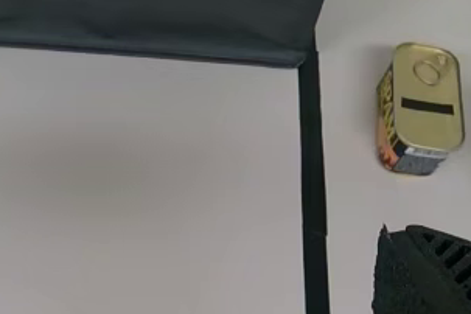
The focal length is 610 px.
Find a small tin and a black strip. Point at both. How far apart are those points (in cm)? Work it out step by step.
Small tin: pixel (422, 125), depth ≈ 47.3 cm
Black strip: pixel (311, 137), depth ≈ 51.4 cm
Difference across the image ≈ 7.9 cm
Depth difference = 51.4 − 47.3 = 4.1 cm
Straight-line distance = √(difference across the image² + depth difference²) = √(7.9² + 4.1²) = 8.9 cm
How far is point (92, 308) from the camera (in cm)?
43.8
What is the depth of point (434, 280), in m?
0.094
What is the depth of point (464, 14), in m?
0.588
